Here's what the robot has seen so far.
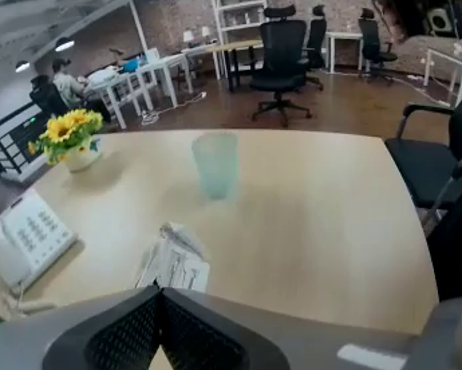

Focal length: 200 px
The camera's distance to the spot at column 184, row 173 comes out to 45.7 centimetres.
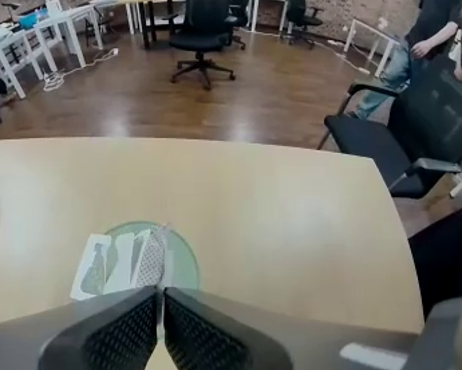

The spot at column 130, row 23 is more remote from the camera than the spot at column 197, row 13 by 130.7 centimetres.
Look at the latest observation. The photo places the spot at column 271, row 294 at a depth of 21.0 centimetres.
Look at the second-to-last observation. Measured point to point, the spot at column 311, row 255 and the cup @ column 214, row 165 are 20.4 centimetres apart.
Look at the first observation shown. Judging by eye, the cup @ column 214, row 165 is 35.2 centimetres from the camera.
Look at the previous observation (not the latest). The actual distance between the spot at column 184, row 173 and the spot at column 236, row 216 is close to 17.4 centimetres.
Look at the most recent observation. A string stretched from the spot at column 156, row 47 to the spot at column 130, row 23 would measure 126.8 centimetres.
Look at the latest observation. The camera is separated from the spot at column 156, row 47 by 255.8 centimetres.
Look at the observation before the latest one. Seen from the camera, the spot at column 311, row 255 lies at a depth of 29.3 centimetres.
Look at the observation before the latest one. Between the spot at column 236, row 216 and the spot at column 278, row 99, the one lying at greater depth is the spot at column 278, row 99.
